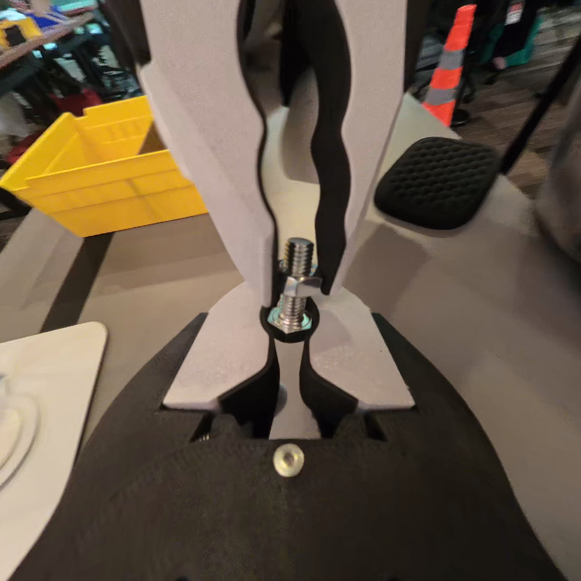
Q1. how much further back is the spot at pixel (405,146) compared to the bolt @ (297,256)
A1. Approximately 33.0 cm.

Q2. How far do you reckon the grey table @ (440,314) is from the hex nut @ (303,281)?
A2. ~21.6 cm

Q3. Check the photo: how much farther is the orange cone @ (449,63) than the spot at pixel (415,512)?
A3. By about 96.2 cm.

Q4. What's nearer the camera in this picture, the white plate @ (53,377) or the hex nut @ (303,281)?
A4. I'd say the hex nut.

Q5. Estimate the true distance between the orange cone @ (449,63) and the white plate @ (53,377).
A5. I get 155.9 cm.

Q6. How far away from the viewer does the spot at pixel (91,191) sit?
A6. 31.3 cm.

